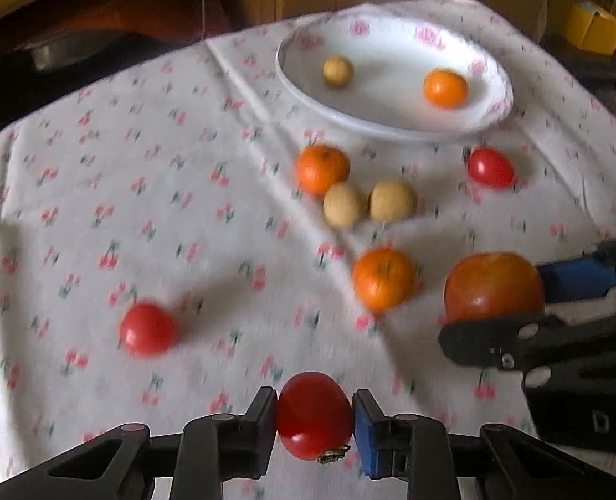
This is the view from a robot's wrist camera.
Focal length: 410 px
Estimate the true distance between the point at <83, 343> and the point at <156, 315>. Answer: Around 54 millimeters.
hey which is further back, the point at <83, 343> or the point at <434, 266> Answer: The point at <434, 266>.
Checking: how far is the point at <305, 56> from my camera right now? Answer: Around 308 millimeters.
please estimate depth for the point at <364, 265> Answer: Around 200 millimeters.
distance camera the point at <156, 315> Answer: Around 182 millimeters.
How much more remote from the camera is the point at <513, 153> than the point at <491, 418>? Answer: Around 102 millimeters.
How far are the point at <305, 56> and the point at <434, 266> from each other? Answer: Around 198 millimeters.
